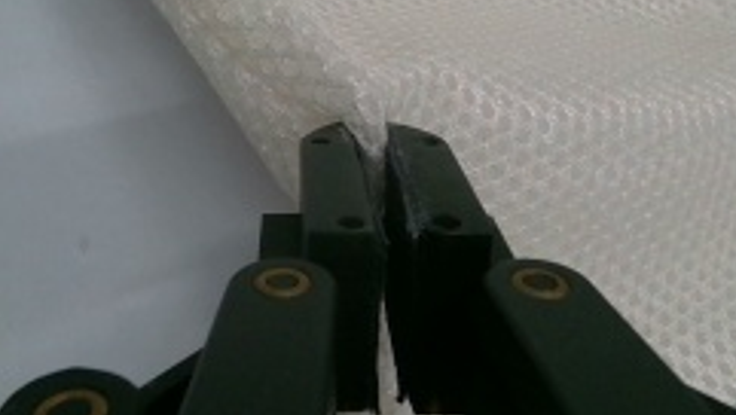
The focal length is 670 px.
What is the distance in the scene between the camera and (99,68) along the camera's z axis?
0.13 m

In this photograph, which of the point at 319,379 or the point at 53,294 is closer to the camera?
the point at 319,379

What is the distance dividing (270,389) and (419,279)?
29 mm

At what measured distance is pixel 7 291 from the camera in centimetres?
11.4

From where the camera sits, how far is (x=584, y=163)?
0.17 metres

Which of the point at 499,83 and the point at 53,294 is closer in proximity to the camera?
the point at 53,294

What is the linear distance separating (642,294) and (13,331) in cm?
14.8

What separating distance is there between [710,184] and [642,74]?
3.6cm

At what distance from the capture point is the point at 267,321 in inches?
2.70

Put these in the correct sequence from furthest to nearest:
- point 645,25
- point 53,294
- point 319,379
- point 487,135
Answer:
point 645,25 > point 487,135 > point 53,294 > point 319,379

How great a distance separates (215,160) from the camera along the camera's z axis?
5.26 inches

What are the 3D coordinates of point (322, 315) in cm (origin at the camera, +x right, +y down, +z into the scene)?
(-0.5, 1.1, 7.0)

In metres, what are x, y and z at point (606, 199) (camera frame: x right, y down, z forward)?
(0.060, -0.002, 0.175)

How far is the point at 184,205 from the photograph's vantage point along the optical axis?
133 millimetres

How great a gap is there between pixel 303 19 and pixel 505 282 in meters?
0.07

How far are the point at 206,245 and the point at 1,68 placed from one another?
2.10 inches

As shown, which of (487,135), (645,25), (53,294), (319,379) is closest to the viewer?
(319,379)

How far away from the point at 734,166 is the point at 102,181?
0.580 ft

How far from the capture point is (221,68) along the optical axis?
0.13 meters

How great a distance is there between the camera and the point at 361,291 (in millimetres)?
83

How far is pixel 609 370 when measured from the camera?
0.06m

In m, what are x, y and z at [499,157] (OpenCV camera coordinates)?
(0.031, -0.012, 0.160)

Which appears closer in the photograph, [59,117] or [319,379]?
[319,379]
